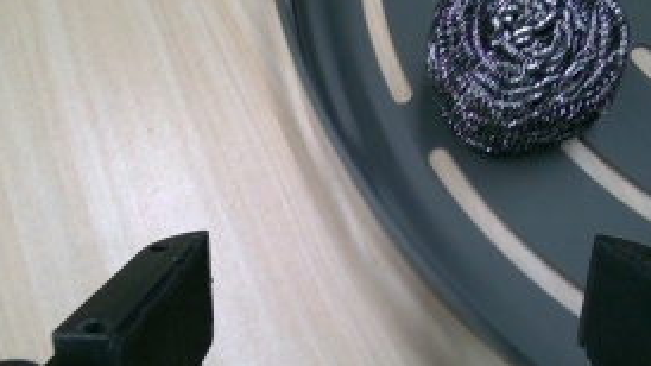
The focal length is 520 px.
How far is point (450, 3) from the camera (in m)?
0.154
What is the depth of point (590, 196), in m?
0.172
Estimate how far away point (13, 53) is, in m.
0.216
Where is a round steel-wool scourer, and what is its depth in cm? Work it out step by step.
Pixel: (526, 46)
Edges: (428, 53), (626, 53)
Span in the image = 626 - 428 = 198 px
True span ≈ 5.6 cm
Distance from the camera = focal length × true span / span in the image = 520 × 5.6 / 198 = 14.7 cm
